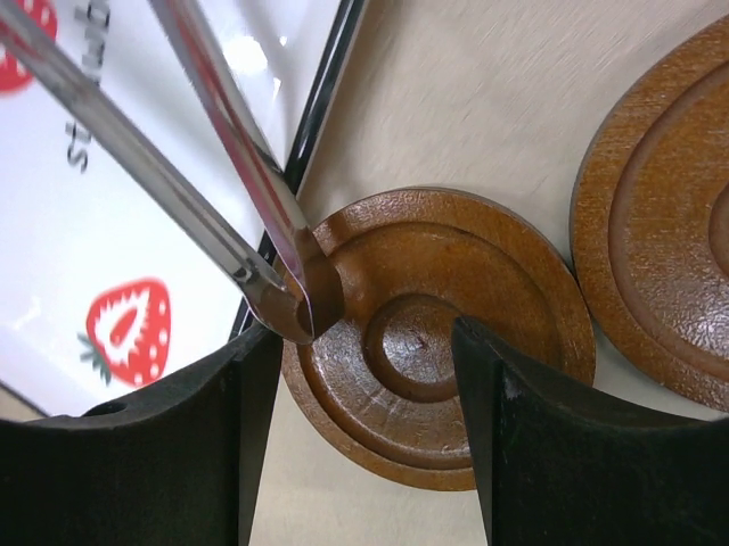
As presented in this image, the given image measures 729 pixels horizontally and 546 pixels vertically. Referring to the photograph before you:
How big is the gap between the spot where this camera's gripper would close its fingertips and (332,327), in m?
0.01

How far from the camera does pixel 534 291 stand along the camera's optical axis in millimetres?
133

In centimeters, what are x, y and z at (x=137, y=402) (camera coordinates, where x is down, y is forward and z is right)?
(2.2, 8.0, -4.2)

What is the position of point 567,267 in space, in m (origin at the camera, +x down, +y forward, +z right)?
(-0.003, 0.137, 0.060)

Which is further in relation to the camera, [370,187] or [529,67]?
[370,187]

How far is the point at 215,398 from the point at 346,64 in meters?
0.11

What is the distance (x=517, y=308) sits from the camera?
0.447ft

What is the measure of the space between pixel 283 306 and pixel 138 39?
11.6 cm

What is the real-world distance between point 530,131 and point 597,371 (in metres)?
0.08

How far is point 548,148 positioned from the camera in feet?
0.43

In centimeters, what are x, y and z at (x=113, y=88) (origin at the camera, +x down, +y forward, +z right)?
(-7.3, 16.9, -9.9)

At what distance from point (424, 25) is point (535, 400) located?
11.2 cm

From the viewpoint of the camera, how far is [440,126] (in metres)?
0.14

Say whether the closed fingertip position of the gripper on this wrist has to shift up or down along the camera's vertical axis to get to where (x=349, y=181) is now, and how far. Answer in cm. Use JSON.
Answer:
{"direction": "up", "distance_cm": 4.9}

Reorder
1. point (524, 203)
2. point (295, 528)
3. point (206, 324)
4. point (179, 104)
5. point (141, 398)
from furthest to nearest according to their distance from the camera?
point (295, 528)
point (206, 324)
point (179, 104)
point (524, 203)
point (141, 398)

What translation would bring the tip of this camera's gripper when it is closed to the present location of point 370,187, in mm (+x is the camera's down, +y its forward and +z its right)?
(-47, 1, 1)

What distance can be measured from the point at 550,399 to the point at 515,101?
90 millimetres

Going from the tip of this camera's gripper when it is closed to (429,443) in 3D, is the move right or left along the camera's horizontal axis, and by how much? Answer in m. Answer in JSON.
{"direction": "right", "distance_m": 0.021}

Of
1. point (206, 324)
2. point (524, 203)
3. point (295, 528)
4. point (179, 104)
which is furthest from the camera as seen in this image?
point (295, 528)

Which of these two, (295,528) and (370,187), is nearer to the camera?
(370,187)

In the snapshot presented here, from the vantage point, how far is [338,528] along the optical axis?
0.20 meters

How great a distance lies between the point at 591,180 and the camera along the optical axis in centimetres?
12.3

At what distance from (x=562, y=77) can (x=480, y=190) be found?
38mm

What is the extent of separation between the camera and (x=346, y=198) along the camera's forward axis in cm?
15.4

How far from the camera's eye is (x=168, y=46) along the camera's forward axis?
15.8 centimetres

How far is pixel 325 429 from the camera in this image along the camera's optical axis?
6.48 inches
